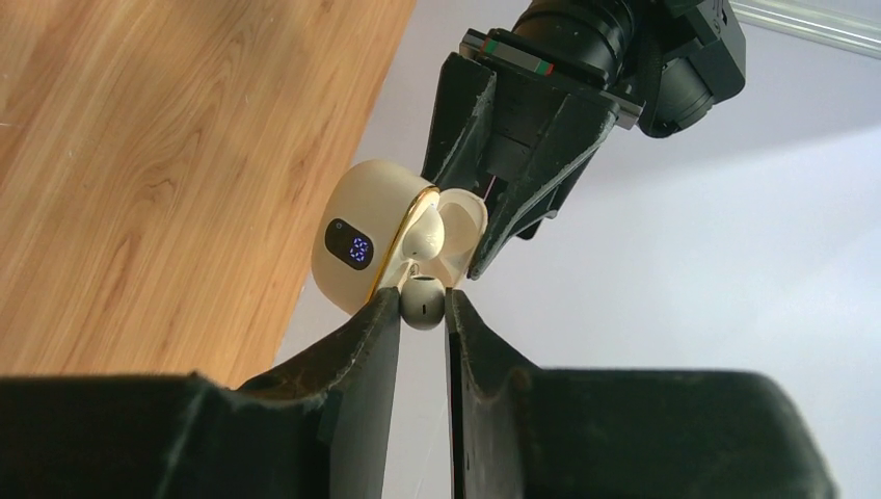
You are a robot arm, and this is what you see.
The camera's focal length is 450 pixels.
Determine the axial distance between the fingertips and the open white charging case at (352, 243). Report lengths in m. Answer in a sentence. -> Along the tool axis, the open white charging case at (352, 243) sits beyond the tool tip by 0.007m.
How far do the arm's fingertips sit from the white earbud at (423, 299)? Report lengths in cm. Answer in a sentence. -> The gap from the gripper tips to the white earbud at (423, 299) is around 1.4cm.
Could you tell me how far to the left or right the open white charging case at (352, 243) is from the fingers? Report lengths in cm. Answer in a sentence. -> Seen from the wrist camera, the open white charging case at (352, 243) is offset from the fingertips by 2.0cm left.
